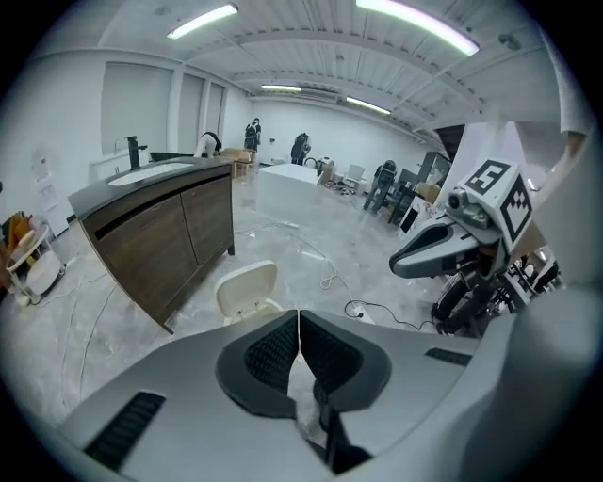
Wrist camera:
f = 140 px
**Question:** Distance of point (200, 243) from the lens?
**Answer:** Approx. 705 mm.

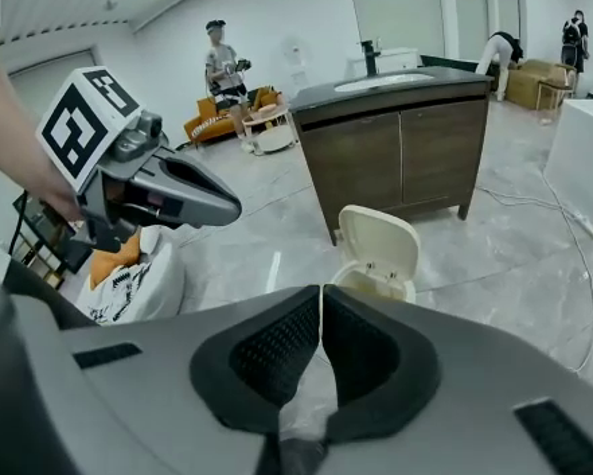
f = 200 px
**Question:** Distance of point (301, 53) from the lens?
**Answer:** Approx. 2386 mm.

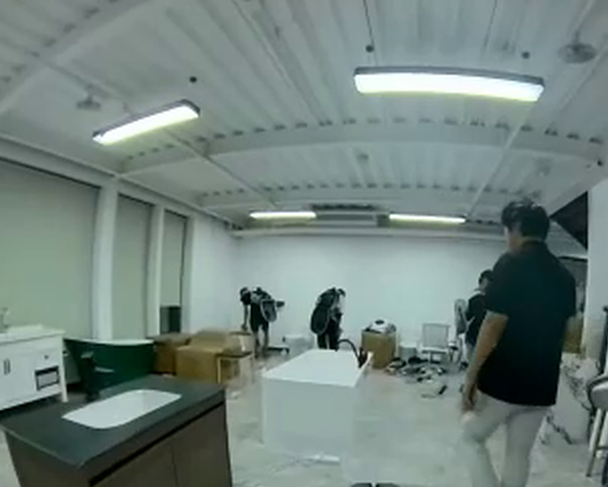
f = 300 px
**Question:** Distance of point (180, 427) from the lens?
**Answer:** Approx. 993 mm.

